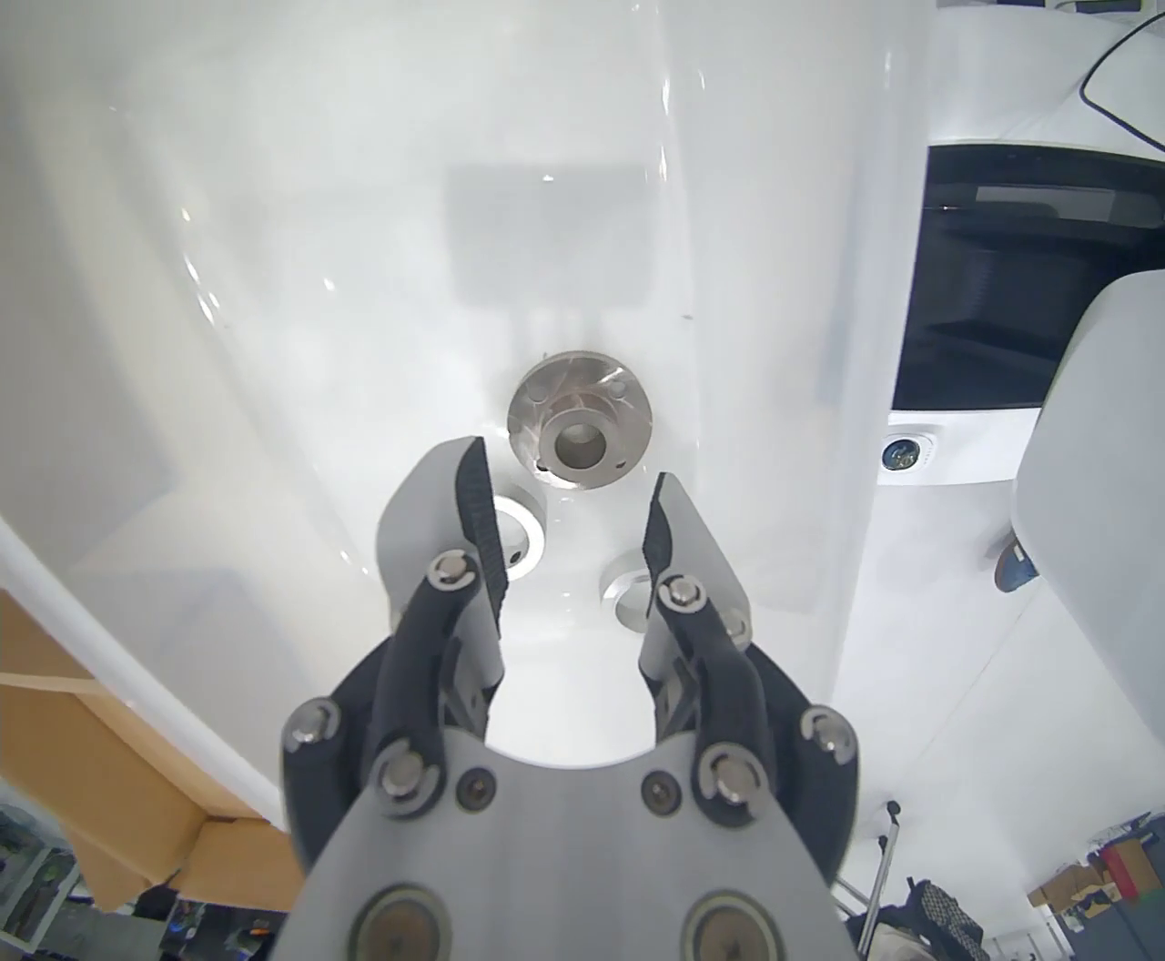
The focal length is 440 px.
To pick up the metal flanged bushing near (580, 411), how wide is it across? Answer in centimetres. 5.5 centimetres.
